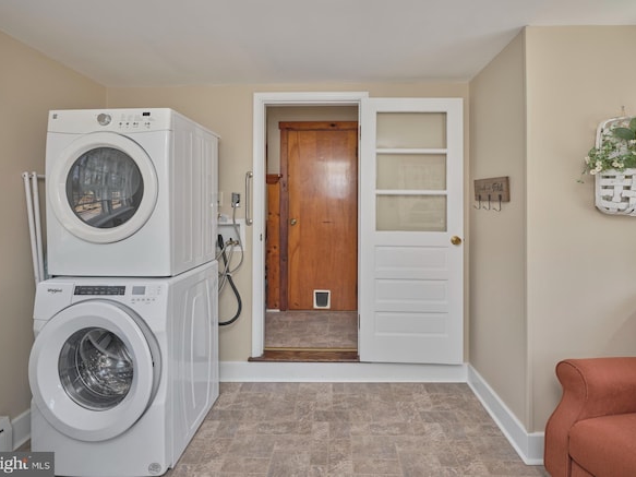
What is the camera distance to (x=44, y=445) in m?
1.86

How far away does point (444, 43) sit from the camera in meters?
2.19

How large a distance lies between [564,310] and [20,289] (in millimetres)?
2956

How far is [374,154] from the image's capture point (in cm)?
284

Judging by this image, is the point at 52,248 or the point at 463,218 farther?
the point at 463,218

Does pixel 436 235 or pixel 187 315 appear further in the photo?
pixel 436 235

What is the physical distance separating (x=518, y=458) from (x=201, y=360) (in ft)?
6.00

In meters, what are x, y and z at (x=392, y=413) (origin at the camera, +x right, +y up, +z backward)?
(0.47, -1.11, -2.46)

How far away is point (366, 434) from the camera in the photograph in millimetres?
2217

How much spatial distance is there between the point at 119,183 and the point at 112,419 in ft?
3.67

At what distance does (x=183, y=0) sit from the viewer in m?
1.77

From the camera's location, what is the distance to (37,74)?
7.56ft

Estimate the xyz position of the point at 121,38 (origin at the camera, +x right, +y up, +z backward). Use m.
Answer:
(-1.09, 1.11, -2.16)

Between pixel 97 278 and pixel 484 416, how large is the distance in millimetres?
2381

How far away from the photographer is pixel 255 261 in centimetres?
296

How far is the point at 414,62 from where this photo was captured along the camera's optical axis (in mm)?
2479

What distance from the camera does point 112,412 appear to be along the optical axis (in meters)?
1.82

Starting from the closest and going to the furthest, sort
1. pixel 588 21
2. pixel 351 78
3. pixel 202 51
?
pixel 588 21, pixel 202 51, pixel 351 78

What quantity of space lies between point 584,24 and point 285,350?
2.81 metres

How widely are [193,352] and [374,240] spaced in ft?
4.72

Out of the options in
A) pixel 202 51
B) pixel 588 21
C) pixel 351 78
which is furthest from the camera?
pixel 351 78

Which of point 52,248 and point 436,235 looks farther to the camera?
point 436,235

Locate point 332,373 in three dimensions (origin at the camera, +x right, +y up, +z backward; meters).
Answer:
(0.11, -1.03, -2.93)
